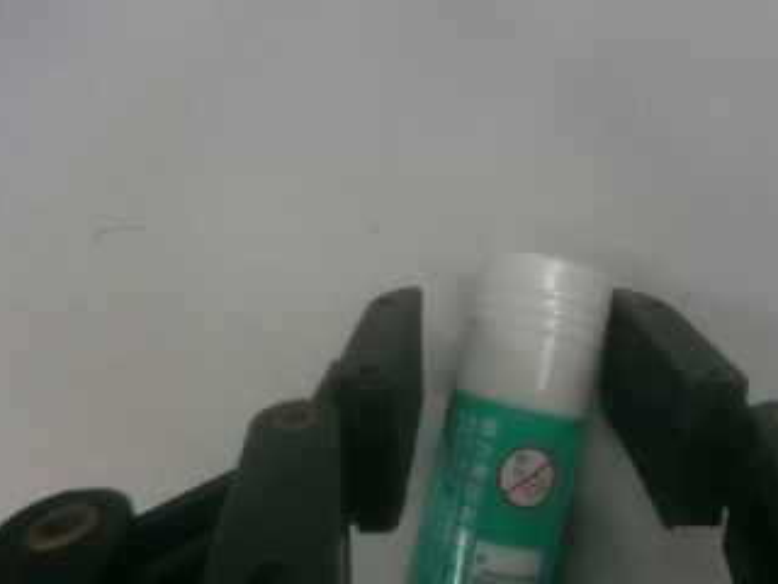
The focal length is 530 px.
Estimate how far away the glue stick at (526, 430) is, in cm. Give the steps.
True span ≈ 2.4 cm
Endpoints: (446, 412), (578, 443)
Span in pixels = √((578 - 446)² + (443 - 412)²) = 136 px
Distance = focal length · true span / span in pixels = 530 · 2.4 / 136 = 9.4 cm
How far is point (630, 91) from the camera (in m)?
0.12
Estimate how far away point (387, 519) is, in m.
0.08
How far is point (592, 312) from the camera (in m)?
0.09
